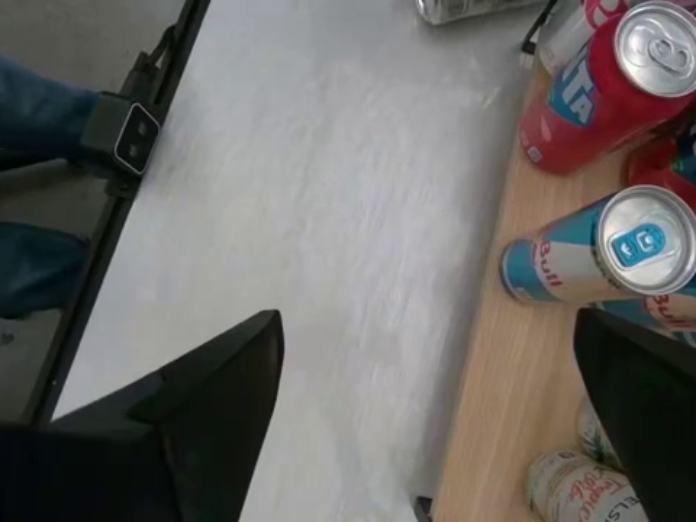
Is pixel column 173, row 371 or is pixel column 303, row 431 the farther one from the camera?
pixel column 303, row 431
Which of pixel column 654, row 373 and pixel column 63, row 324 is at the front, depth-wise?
pixel column 654, row 373
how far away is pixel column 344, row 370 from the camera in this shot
about 36.2 centimetres
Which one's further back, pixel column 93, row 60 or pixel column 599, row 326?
pixel column 93, row 60
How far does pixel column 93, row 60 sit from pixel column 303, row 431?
about 119.1 centimetres
